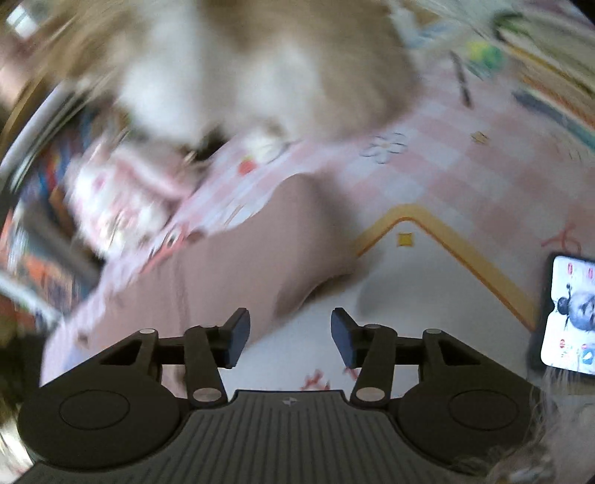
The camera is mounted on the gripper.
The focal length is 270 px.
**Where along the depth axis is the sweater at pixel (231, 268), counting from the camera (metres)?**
~0.26 metres

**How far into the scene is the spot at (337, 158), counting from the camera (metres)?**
~0.28 metres

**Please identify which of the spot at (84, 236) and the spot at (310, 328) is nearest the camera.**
the spot at (310, 328)

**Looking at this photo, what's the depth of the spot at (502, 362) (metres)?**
~0.12 metres

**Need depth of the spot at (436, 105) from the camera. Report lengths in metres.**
~0.24 metres

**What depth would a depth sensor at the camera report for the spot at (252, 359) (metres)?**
~0.21 metres

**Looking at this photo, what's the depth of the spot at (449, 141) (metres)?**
~0.21 metres

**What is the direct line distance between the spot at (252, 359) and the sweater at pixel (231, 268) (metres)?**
~0.09 metres

